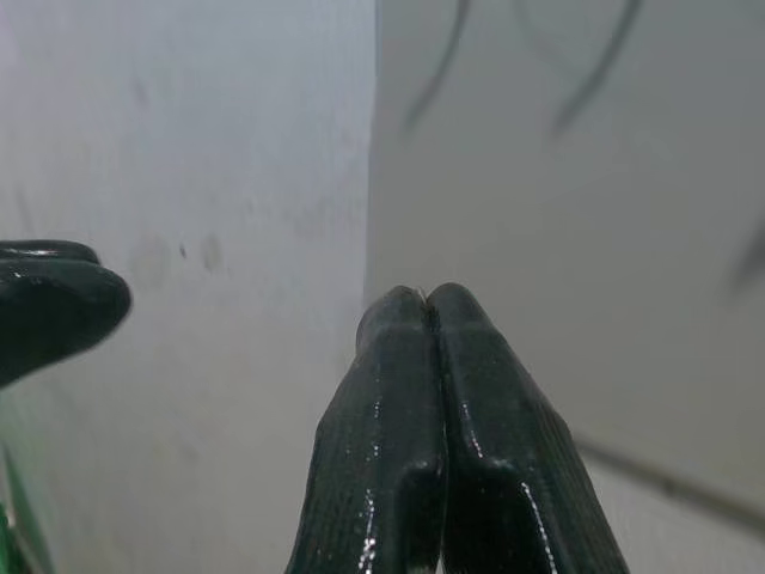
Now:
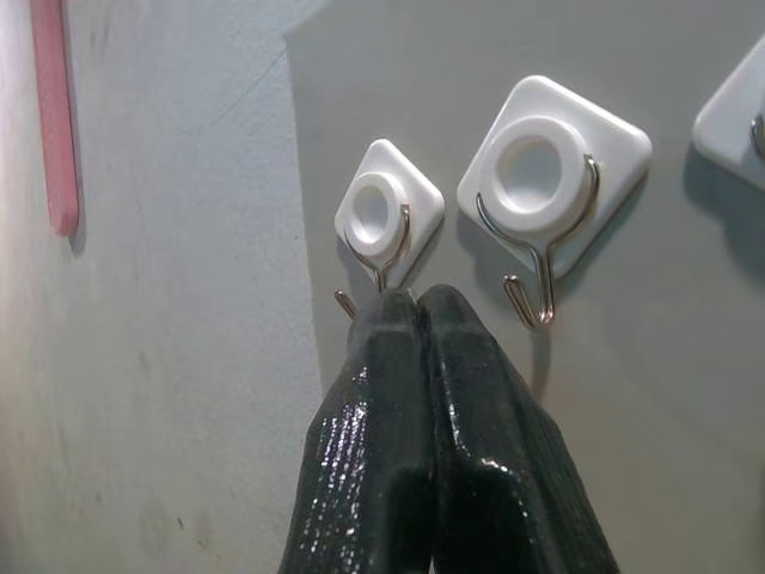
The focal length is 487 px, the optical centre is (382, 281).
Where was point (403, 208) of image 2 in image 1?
out of view
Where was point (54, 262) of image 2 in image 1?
out of view
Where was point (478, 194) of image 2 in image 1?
out of view
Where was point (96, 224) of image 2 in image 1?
out of view
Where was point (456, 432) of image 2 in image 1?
on the gripper
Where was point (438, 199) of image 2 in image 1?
out of view
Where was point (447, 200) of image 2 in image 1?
out of view
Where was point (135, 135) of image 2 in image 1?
out of view
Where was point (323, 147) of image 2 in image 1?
out of view
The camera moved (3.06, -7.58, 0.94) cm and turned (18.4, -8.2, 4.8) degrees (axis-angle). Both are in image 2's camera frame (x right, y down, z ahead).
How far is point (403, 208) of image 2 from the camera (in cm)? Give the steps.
Match in image 1: out of view, so can't triangulate
Depth ≈ 15.5 cm
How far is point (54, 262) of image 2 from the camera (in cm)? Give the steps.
Match in image 1: out of view, so can't triangulate
Depth ≈ 55.5 cm
